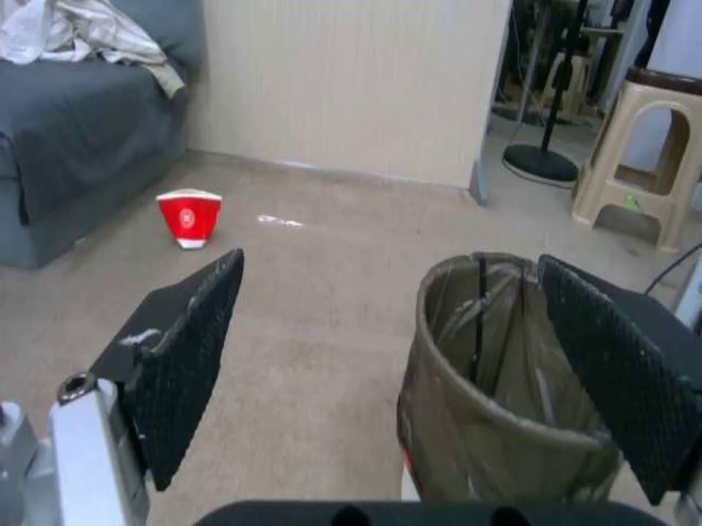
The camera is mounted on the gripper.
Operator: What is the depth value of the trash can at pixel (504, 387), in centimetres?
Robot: About 52.8 cm from the camera.
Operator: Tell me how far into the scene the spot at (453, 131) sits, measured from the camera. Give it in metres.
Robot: It's about 1.395 m away.
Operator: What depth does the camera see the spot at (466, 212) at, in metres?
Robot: Maybe 1.312 m.
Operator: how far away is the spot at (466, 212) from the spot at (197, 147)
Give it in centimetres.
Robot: Roughly 104.0 cm.
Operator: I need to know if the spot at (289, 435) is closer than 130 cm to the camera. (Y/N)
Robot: Y.
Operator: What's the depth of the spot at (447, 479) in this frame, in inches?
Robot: 14.6 in or so.
